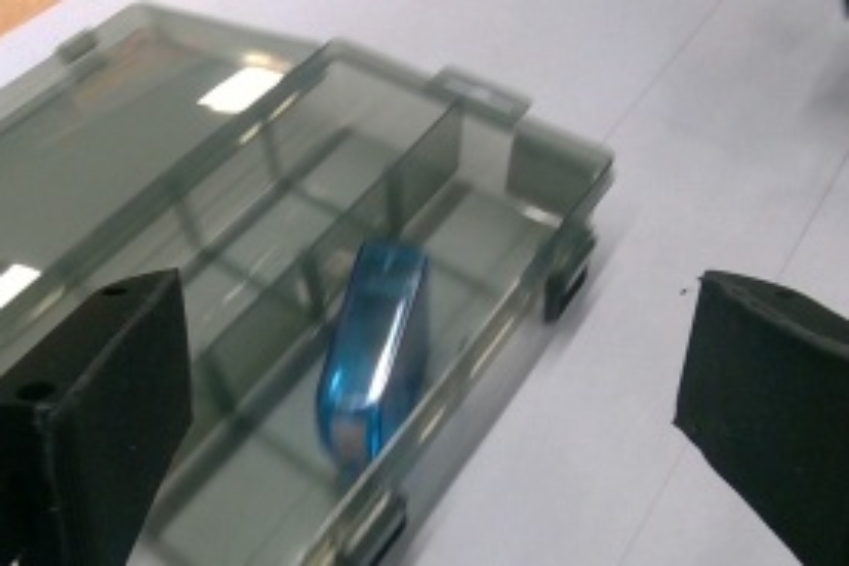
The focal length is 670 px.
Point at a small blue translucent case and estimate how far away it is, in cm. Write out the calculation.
Location: (373, 373)
Endpoints: (345, 473), (409, 248)
Size in pixels = √((409 − 345)² + (473 − 248)²) = 234 px
Actual size ≈ 7.0 cm
Depth = focal length × actual size / size in pixels = 670 × 7.0 / 234 = 20.0 cm
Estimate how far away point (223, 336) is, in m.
0.20
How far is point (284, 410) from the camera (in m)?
0.23
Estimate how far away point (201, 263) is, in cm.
27.0
